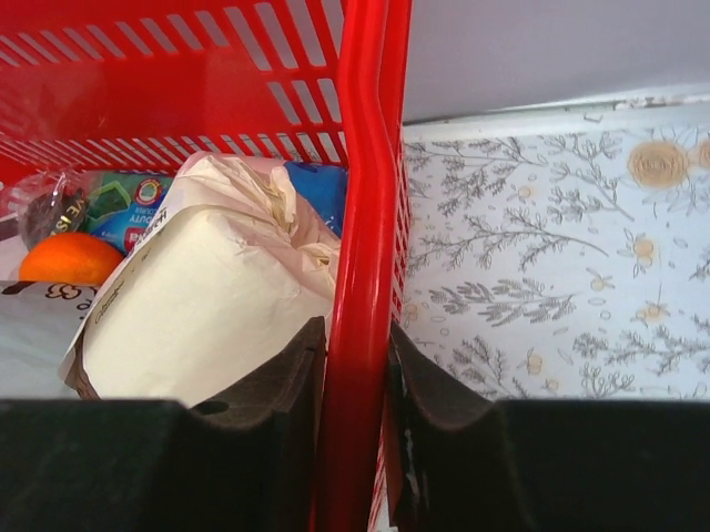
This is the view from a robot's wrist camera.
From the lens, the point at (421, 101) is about 37 centimetres away.
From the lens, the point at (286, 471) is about 8 centimetres away.
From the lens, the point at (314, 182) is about 28 centimetres away.
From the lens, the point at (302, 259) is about 18 centimetres away.
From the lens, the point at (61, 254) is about 31 centimetres away.
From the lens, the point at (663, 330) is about 31 centimetres away.
